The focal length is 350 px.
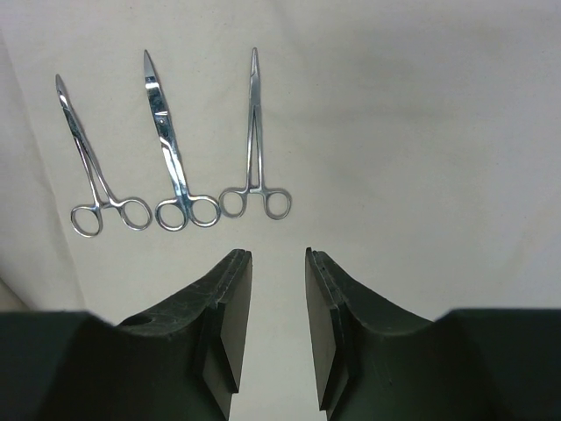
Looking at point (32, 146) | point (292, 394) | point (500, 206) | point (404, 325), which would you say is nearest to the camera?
point (404, 325)

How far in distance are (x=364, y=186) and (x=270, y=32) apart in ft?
0.43

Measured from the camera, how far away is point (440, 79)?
23.9cm

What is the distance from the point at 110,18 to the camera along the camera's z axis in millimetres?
220

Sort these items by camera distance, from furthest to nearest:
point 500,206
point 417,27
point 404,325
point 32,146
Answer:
1. point 500,206
2. point 32,146
3. point 417,27
4. point 404,325

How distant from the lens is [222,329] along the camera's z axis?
87 millimetres

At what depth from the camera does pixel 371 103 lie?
0.806 feet

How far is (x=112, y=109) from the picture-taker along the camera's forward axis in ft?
0.80

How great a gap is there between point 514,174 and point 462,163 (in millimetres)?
45

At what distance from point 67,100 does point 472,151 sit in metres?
0.30

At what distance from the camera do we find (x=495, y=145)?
0.850 ft

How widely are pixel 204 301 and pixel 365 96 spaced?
20.4 cm

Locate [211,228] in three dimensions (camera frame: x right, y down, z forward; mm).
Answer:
(-55, 16, 283)

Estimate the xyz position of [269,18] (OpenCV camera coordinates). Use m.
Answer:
(-0.006, -0.124, 0.222)

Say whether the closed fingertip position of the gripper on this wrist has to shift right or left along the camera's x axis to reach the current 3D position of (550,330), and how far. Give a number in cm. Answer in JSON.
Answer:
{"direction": "right", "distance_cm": 2.8}

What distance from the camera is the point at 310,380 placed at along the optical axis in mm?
356

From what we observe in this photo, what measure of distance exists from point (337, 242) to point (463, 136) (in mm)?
126

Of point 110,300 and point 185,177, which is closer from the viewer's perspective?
point 185,177

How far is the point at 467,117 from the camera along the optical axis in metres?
0.25

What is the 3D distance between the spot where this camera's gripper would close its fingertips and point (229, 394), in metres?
0.06

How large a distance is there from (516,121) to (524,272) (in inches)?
5.54

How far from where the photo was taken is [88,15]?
21.9 cm

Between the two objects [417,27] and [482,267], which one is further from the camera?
[482,267]

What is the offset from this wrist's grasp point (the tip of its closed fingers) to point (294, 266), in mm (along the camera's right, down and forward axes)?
(16, 30, 150)

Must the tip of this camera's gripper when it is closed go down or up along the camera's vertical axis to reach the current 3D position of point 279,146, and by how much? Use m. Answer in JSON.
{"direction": "up", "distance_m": 0.066}

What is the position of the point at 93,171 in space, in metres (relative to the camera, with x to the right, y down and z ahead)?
(-0.141, -0.029, 0.261)

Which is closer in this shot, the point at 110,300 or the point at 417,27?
the point at 417,27
